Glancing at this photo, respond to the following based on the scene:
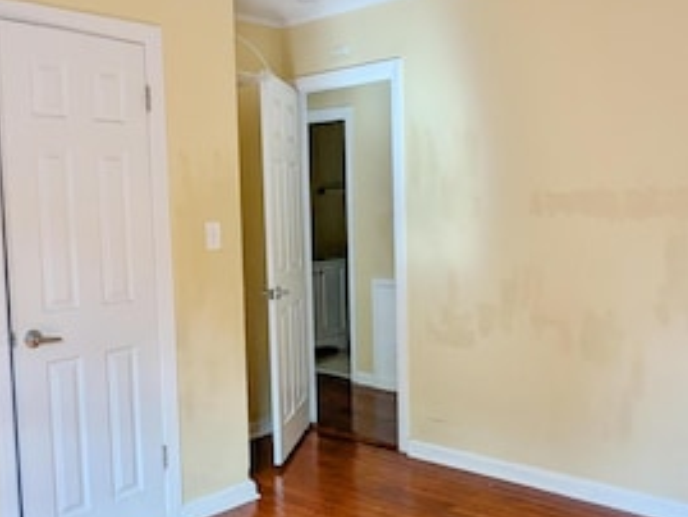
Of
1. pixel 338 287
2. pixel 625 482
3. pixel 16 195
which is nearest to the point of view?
pixel 16 195

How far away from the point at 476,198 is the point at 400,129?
0.61 meters

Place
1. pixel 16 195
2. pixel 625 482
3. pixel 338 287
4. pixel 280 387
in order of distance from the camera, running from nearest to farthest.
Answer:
1. pixel 16 195
2. pixel 625 482
3. pixel 280 387
4. pixel 338 287

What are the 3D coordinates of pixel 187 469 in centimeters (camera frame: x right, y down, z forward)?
(-71, 96, 355)

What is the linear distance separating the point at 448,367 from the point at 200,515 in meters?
1.48

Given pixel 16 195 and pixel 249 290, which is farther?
pixel 249 290

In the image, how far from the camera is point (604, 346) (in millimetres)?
3515

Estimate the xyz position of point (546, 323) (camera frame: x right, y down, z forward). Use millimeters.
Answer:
(979, 316, 3721)

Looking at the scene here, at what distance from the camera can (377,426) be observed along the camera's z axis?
16.3 ft

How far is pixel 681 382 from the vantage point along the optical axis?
328 cm

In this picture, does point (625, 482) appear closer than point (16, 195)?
No

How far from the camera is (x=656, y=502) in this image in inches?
134

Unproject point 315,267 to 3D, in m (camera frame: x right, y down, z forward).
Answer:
(-0.24, 0.08, 6.86)

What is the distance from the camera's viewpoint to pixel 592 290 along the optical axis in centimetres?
354

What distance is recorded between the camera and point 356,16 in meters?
4.38

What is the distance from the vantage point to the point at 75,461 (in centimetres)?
311

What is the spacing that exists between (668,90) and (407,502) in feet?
7.22

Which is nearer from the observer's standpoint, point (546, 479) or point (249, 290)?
point (546, 479)

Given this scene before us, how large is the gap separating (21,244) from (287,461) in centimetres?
203

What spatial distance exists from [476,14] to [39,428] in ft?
8.99

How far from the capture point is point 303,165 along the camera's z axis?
4.70 m

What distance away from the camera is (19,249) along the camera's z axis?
115 inches

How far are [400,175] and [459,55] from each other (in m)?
0.72
